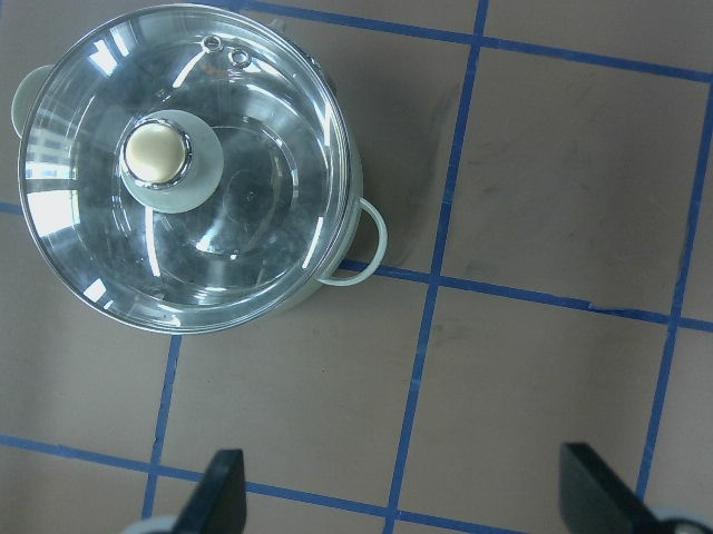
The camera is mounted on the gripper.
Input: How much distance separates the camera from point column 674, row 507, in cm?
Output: Approximately 50 centimeters
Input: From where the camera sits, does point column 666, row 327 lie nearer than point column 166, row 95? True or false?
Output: False
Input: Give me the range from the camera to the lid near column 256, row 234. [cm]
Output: Approximately 45 centimeters
